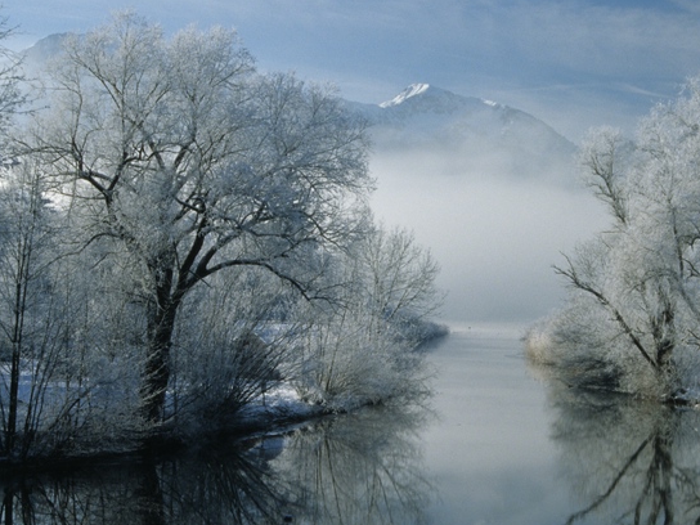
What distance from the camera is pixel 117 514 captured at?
1259 cm

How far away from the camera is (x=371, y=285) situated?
32135mm

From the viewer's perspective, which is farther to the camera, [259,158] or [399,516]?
[259,158]

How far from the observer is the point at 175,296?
19227 mm

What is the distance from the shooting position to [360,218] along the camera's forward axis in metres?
21.0

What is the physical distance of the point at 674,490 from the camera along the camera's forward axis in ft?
50.4

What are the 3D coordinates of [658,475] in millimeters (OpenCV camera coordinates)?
(6209, 4290, 16875)

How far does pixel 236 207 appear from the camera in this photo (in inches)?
731

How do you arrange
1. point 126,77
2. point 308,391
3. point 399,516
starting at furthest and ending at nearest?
1. point 308,391
2. point 126,77
3. point 399,516

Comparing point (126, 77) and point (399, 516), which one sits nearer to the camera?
point (399, 516)

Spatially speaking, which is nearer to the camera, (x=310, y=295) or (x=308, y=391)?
(x=310, y=295)

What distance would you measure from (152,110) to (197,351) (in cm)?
540

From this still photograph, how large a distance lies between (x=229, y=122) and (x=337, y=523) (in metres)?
9.57

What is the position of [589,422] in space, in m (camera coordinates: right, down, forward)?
(7.15, 4.77, 25.03)

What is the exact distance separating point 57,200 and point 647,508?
1397 cm

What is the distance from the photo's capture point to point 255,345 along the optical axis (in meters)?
20.2

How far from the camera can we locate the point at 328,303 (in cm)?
2190

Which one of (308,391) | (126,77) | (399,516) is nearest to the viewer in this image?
(399,516)

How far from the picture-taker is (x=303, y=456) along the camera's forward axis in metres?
18.7

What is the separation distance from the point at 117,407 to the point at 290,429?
24.5 feet

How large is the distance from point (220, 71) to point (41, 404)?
8.27 m

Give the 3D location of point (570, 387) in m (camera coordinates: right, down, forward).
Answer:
(9.38, 5.33, 35.80)

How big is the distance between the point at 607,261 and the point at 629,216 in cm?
202
